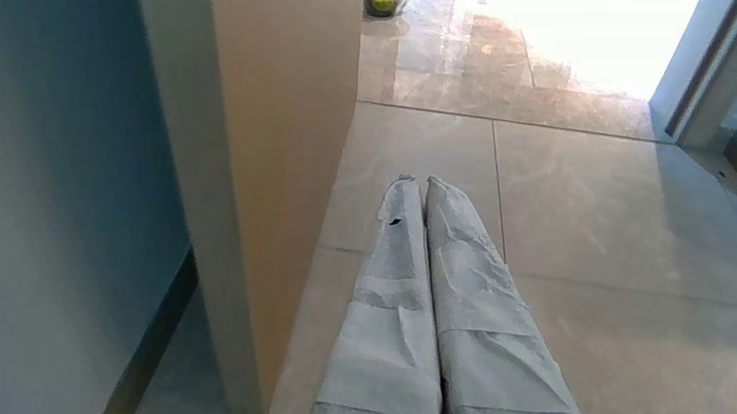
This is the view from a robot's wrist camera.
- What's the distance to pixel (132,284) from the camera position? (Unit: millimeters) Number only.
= 782
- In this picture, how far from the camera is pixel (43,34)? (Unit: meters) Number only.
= 0.525
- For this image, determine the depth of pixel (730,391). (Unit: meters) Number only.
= 0.916
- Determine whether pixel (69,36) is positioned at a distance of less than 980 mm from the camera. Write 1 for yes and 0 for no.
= 1
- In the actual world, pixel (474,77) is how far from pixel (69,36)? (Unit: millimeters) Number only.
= 1383
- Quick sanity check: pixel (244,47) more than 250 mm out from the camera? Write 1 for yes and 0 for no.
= 1
